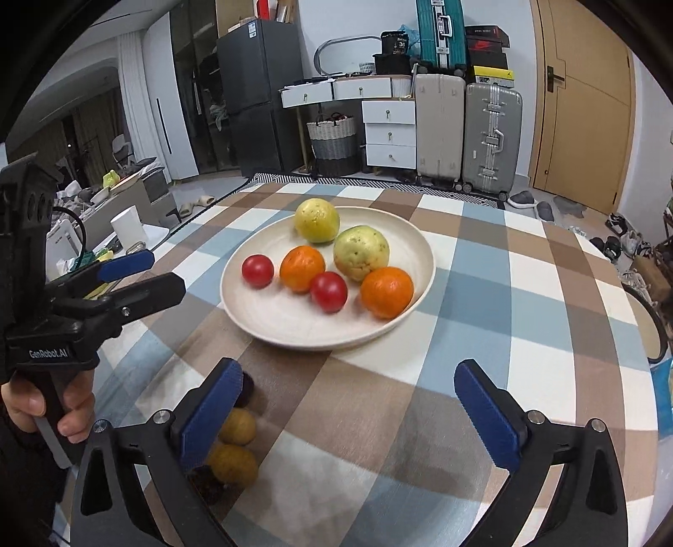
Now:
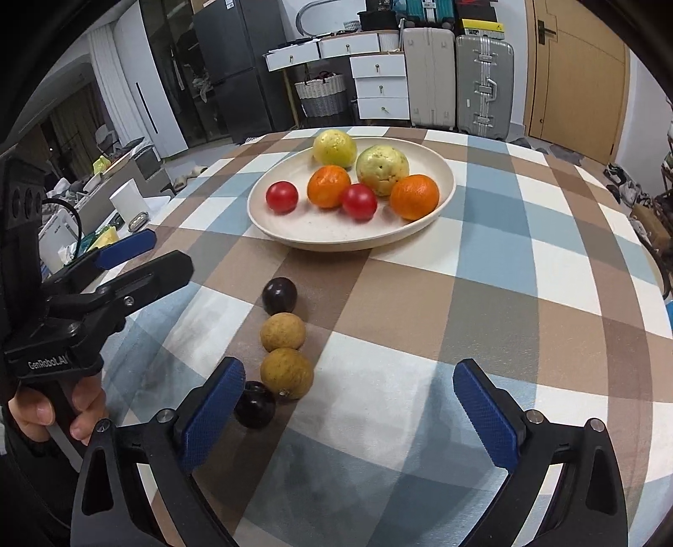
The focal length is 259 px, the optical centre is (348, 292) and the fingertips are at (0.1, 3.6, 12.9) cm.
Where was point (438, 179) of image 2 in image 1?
[419, 267]
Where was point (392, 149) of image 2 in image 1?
[373, 232]
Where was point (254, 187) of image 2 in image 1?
[236, 251]
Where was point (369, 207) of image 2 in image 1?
[338, 299]
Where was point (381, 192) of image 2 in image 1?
[354, 278]
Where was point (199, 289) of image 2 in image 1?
[173, 354]
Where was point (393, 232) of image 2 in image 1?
[355, 337]
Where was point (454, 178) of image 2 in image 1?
[435, 265]
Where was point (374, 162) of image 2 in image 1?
[350, 247]
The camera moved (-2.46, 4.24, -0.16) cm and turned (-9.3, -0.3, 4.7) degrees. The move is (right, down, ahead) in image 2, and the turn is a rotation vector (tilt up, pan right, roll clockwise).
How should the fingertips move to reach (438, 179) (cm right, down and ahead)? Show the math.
In image 1: (419, 267)
Lens distortion: too large to triangulate
Estimated depth ≈ 22.3 cm
Right of the camera ≈ 8.7 cm
Down from the camera ≈ -10.8 cm
From the fingertips = (right, down, depth) − fingertips = (8.7, -10.8, 22.3) − (0.1, 3.6, 12.9) = (8.6, -14.4, 9.4) cm
Is that point where the fingertips would close? no
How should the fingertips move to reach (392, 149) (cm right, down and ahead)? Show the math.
In image 1: (373, 232)
Lens distortion: too large to triangulate
Estimated depth ≈ 19.6 cm
Right of the camera ≈ 3.8 cm
Down from the camera ≈ -12.3 cm
From the fingertips = (right, down, depth) − fingertips = (3.8, -12.3, 19.6) − (0.1, 3.6, 12.9) = (3.7, -15.9, 6.7) cm
Is that point where the fingertips would close? no
